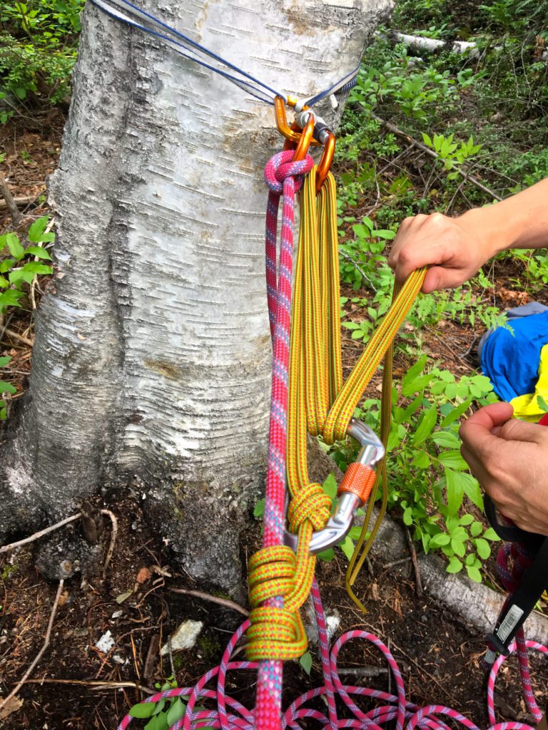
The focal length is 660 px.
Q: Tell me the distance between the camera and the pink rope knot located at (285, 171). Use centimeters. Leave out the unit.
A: 55.4
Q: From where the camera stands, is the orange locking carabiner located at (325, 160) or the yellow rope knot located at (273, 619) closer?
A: yellow rope knot
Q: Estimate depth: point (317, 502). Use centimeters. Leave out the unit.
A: 45.1
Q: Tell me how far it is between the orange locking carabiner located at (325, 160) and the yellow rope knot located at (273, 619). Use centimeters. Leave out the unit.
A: 36.7
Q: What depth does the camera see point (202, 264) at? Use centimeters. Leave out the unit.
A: 68.0
